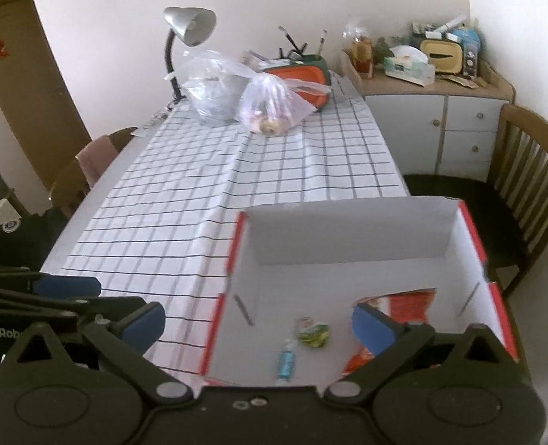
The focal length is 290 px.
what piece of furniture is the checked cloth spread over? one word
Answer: Table
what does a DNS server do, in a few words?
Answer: Translates domain names into IP addresses
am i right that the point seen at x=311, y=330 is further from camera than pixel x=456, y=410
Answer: Yes
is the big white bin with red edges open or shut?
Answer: It's open at the top, so you can see inside it.
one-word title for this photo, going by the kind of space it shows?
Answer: Indoors
